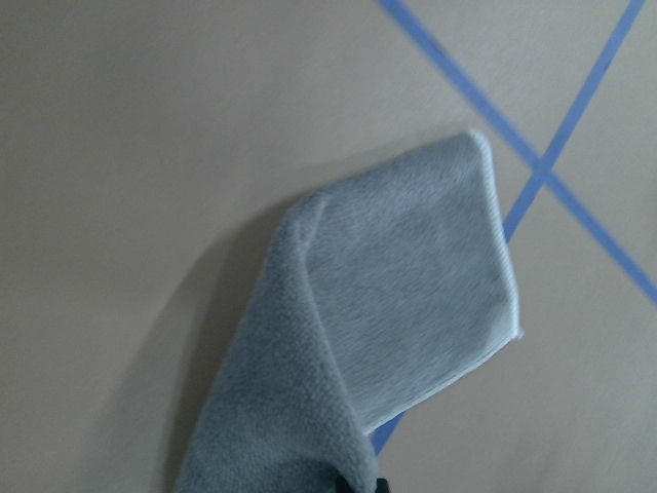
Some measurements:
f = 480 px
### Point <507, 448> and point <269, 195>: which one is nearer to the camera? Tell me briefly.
Should be point <269, 195>.

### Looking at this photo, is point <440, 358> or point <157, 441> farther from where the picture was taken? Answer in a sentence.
Point <440, 358> is more distant.

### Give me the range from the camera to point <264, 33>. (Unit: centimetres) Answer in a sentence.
That's 21.8cm.

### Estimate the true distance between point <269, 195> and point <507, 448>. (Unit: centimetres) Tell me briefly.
About 20.6cm apart.

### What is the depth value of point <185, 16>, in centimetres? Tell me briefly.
Estimated at 20.6cm.

